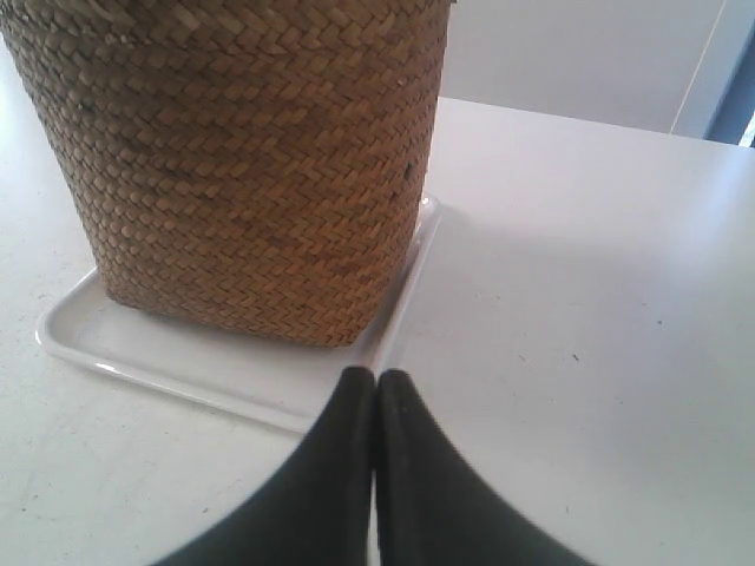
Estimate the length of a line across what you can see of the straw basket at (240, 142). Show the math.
Actual size ≈ 19.0 cm
Opposite edges: (64, 172), (424, 172)
Apparent size = 424 - 64 = 360 px
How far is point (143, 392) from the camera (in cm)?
32.8
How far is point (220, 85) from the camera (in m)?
0.233
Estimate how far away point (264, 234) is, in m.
0.286
